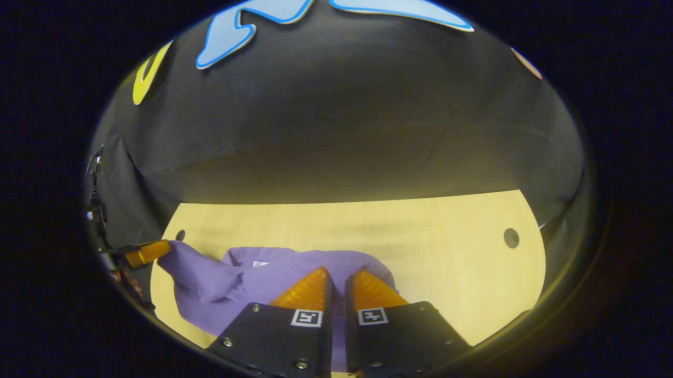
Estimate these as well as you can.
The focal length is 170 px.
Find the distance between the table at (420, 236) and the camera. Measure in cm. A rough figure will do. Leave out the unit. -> 29
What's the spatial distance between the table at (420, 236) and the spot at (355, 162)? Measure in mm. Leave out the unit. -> 205
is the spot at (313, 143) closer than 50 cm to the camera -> Yes
